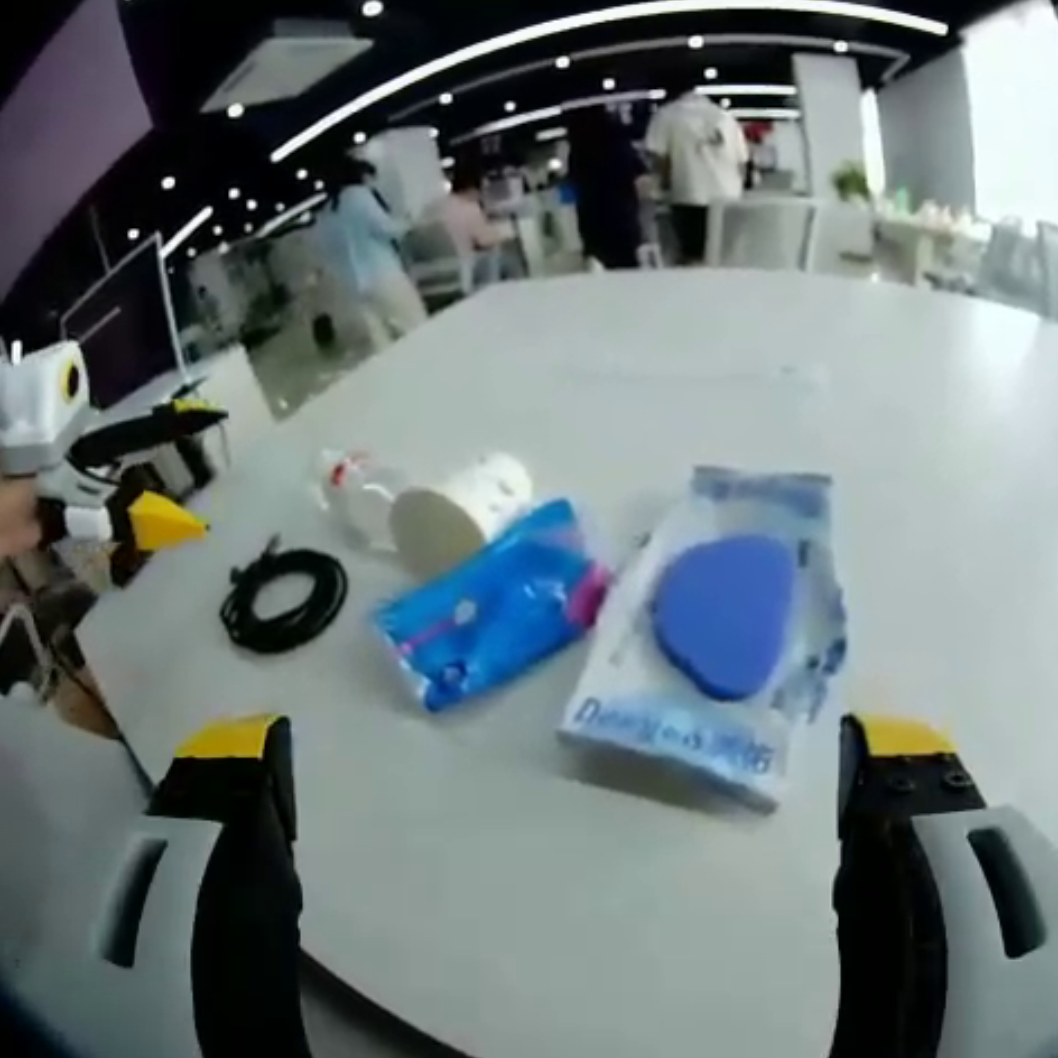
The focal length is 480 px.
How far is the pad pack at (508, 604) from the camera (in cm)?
26.4
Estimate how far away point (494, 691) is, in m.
0.237
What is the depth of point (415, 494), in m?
0.262
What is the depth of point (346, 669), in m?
0.263
